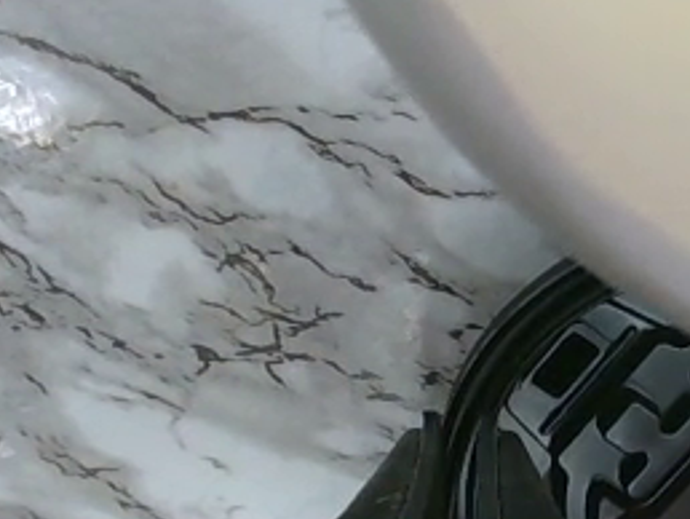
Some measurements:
- point <4, 81> depth from viewpoint: 16.9 centimetres
- nearer of point <685, 365> and point <402, 458>: Point <402, 458>
- distance camera to point <659, 370>: 15.9 centimetres
- measured distance point <4, 81> to point <402, 458>: 8.7 centimetres
- estimated depth of point <28, 199>: 17.6 centimetres
